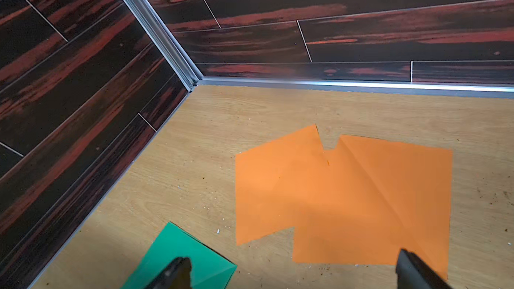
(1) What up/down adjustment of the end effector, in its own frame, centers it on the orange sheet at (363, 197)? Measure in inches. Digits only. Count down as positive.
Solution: +7
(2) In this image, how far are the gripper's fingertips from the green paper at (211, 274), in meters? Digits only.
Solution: 0.37
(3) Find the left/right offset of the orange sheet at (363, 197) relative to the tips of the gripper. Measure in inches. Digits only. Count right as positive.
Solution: +5
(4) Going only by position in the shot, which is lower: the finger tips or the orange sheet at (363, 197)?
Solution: the finger tips
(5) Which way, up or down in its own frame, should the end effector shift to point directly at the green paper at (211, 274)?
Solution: down
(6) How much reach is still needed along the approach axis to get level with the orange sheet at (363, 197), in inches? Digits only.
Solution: 10
